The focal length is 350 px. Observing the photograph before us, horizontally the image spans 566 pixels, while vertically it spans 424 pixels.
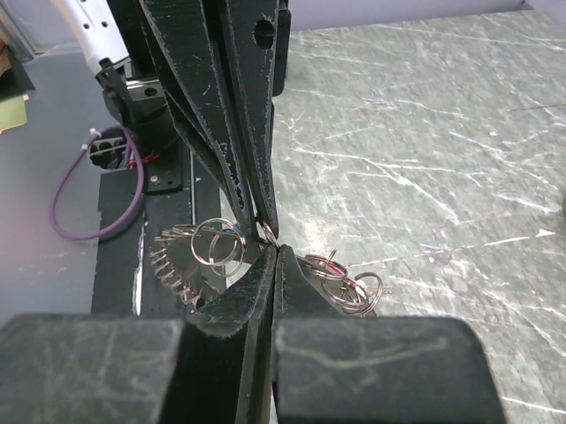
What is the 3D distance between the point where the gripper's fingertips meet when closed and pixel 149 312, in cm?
30.8

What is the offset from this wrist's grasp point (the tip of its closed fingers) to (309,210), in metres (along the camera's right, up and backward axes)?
(0.033, 0.018, -0.321)

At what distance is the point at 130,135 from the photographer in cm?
49.2

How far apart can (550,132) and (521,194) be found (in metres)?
0.149

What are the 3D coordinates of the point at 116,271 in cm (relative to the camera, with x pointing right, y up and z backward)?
(-21.1, -7.5, -42.1)

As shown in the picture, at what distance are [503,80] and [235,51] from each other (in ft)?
2.154

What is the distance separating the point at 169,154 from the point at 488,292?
0.462 m

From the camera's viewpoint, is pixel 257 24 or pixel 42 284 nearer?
pixel 257 24

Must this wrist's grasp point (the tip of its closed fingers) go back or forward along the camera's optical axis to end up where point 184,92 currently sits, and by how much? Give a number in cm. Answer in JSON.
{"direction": "back", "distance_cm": 2.6}

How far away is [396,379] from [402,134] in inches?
21.91

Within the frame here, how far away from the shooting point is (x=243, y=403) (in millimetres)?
65

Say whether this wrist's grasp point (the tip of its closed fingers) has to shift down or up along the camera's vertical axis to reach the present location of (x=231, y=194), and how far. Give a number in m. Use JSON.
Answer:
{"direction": "up", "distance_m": 0.025}

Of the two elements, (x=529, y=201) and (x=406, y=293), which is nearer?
(x=406, y=293)

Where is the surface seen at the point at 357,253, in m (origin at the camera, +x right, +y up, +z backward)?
(0.086, -0.055, -0.437)

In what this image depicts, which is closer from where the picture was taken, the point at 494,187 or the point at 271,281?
the point at 271,281

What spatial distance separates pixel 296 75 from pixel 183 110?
20.00 inches

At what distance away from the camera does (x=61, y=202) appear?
474mm

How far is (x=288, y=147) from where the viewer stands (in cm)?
53.0

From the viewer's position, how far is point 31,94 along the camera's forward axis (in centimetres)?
59.0

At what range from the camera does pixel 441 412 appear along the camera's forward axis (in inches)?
1.13

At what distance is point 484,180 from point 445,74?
9.31 inches

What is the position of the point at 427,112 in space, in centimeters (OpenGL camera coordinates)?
(22.7, 16.1, -56.9)

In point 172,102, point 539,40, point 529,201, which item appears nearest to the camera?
point 172,102

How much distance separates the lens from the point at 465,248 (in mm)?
441

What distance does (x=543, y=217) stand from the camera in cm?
46.4

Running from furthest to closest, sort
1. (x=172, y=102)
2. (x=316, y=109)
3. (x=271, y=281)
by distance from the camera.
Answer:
(x=316, y=109) > (x=172, y=102) > (x=271, y=281)

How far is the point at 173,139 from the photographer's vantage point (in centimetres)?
51.4
